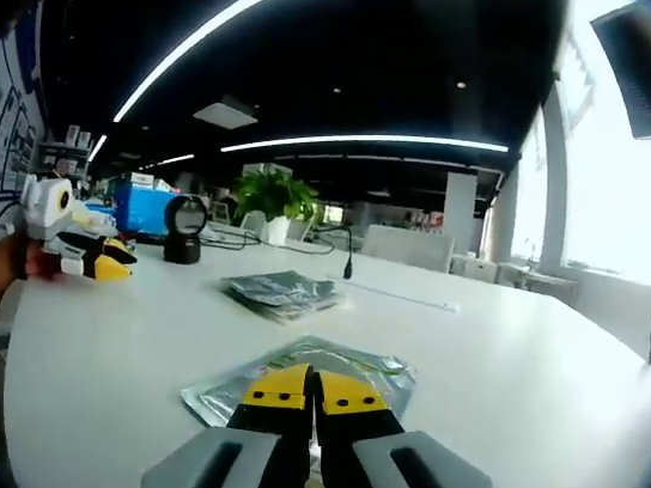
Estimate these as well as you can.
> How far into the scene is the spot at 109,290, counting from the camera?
238 millimetres
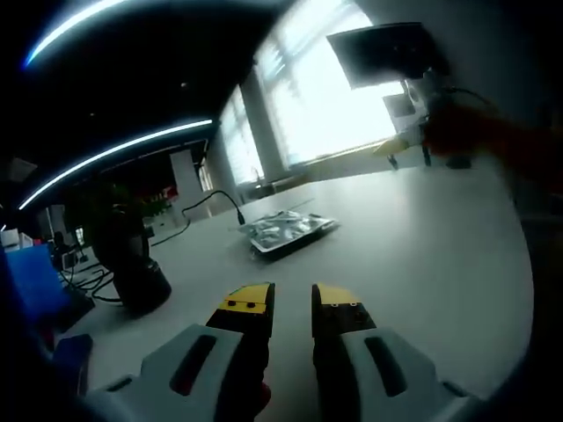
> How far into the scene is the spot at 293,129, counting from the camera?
1913 millimetres
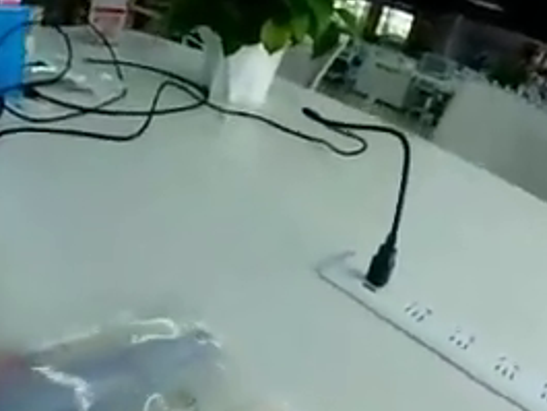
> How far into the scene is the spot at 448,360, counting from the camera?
275 millimetres
